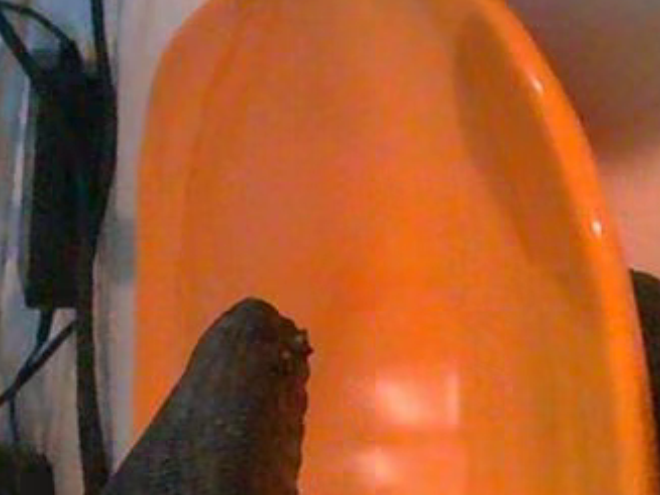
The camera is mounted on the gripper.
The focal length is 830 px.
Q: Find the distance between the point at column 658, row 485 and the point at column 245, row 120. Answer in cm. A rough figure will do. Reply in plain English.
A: Straight line: 15 cm.
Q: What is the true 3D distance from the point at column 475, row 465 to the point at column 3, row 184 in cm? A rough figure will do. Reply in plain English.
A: Close to 39 cm.
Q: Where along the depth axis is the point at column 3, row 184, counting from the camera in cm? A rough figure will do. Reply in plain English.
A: It's about 47 cm away.
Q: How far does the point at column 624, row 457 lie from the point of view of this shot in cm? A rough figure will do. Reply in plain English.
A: 7 cm from the camera.
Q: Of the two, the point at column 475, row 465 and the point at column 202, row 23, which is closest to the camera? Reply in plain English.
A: Going with the point at column 475, row 465.
